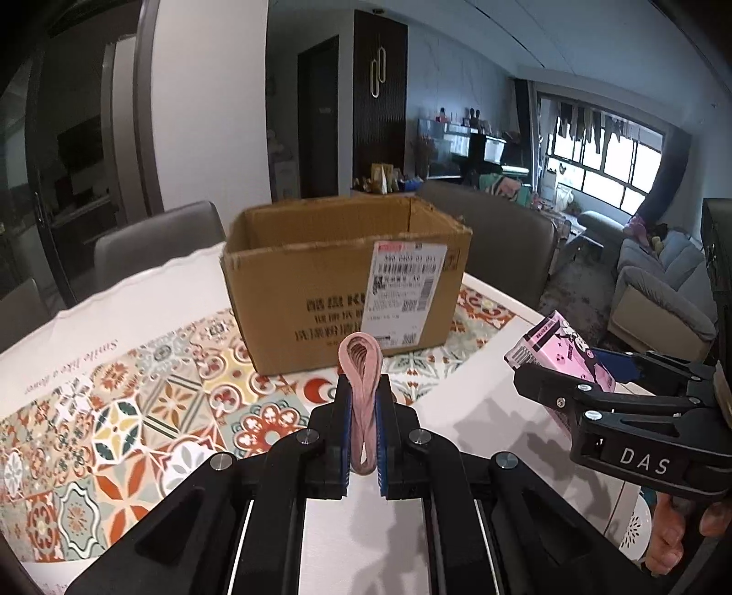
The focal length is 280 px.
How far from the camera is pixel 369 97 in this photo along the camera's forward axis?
2077mm

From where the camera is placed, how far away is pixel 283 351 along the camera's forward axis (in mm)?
275

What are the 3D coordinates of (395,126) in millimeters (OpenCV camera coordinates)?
(336, -1879, 2407)

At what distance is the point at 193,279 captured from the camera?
47.1 cm

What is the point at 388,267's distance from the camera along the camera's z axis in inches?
9.77

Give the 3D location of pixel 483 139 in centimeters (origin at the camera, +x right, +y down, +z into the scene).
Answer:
(161.6, -229.2, 300.3)

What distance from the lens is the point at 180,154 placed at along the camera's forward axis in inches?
37.94

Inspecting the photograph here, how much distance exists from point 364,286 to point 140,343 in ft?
1.157

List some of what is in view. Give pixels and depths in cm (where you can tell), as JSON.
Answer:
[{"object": "open cardboard box", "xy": [343, 284], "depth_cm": 24.6}, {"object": "sofa", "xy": [659, 284]}, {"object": "folded pink cloth", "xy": [362, 366]}, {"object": "pack", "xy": [563, 353], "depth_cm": 13.0}, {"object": "colourful tile-pattern mat", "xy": [115, 412]}]

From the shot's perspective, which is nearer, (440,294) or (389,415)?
(389,415)

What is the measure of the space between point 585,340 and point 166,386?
1989 mm

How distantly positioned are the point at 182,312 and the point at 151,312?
74mm

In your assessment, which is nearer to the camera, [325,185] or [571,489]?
[571,489]

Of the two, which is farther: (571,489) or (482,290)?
(482,290)

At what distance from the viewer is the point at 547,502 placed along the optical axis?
0.045 m

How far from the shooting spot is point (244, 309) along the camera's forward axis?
0.767 feet

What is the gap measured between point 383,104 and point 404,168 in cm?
76.1

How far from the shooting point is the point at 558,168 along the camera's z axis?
376.0cm
